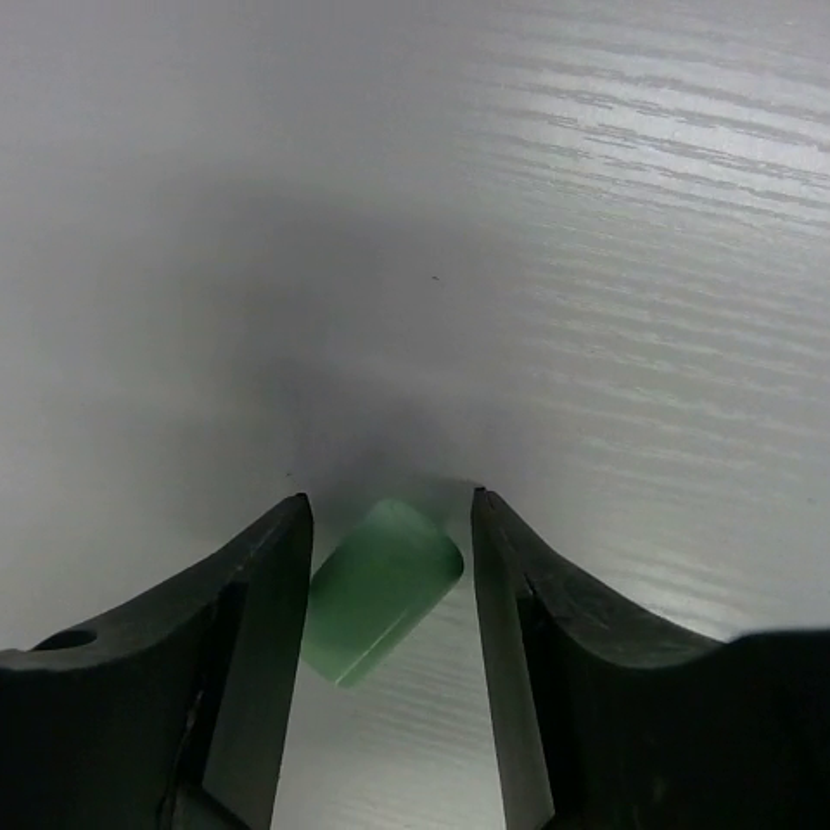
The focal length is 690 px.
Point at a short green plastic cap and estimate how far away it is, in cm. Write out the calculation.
Pixel: (377, 592)
Edges: (305, 659), (437, 522)
Size in the image = sqrt((437 - 305)^2 + (659 - 522)^2) = 190 px
Real size ≈ 4.0 cm
Depth = focal length * real size / size in the image = 690 * 4.0 / 190 = 14.5 cm
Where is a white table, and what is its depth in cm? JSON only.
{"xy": [637, 260], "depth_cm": 13.5}
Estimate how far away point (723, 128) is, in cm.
12.7
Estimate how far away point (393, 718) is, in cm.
16.9
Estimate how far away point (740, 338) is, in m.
0.137
